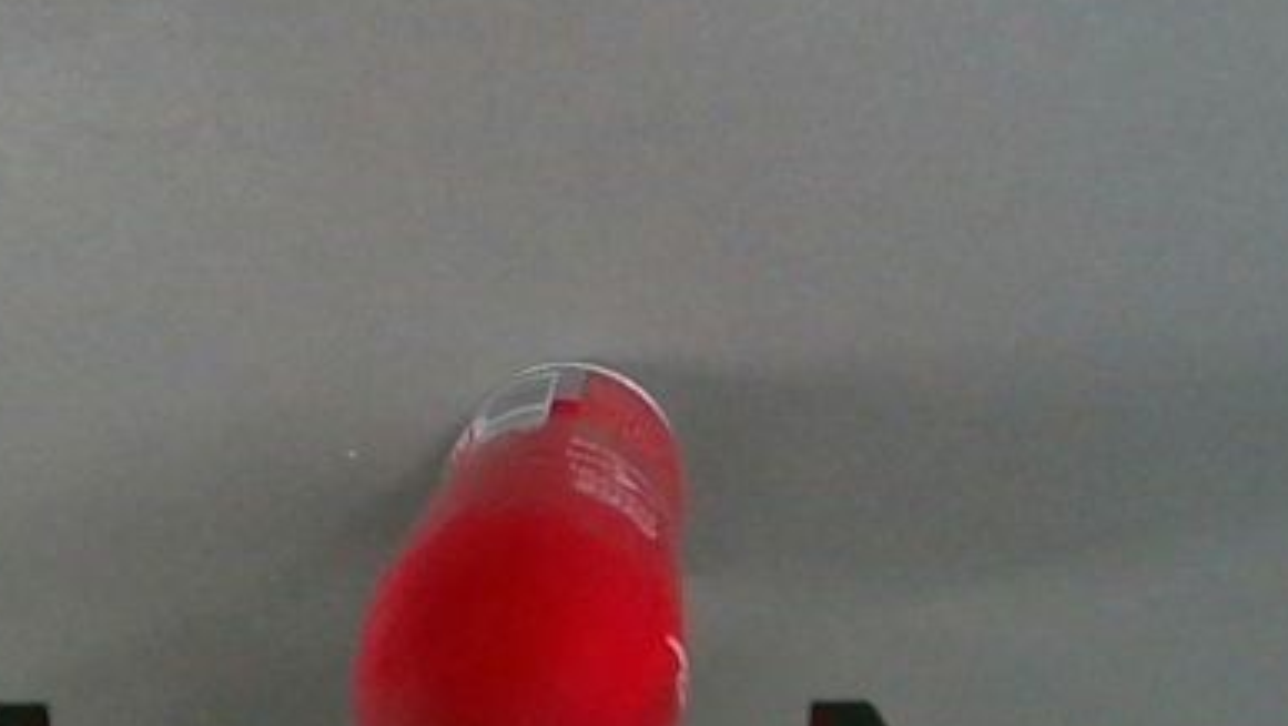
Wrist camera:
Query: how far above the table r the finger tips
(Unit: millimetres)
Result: Approx. 146mm.
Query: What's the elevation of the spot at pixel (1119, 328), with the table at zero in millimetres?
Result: Approx. 0mm.
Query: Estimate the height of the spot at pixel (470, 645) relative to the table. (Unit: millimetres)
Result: Approx. 130mm.
